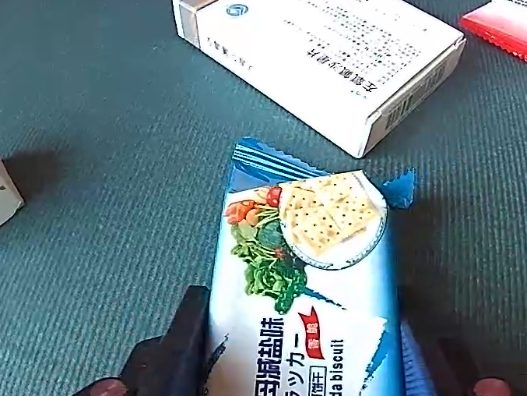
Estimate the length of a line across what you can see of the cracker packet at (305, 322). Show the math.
Physical size ≈ 4.3 cm
Edge pixels: (209, 315), (399, 330)
Size in the image = √((399 − 209)² + (330 − 315)²) = 191 px
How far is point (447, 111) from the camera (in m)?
0.176
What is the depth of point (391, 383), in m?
0.095
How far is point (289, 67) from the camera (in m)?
0.160
